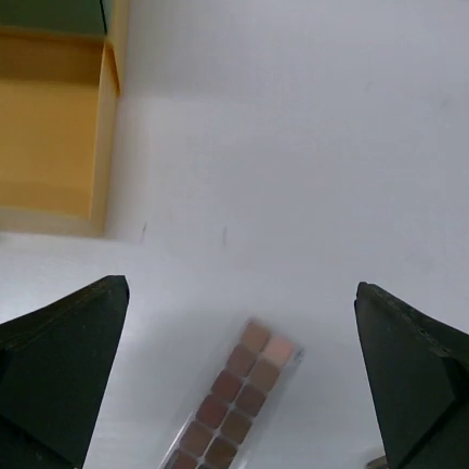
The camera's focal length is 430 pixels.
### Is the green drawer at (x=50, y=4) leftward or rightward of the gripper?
left

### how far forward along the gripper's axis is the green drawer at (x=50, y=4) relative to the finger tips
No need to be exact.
about 19 cm

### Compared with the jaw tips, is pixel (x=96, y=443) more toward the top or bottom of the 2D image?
bottom

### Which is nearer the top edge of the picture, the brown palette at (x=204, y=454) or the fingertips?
the fingertips

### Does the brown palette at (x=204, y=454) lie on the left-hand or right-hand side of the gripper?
left

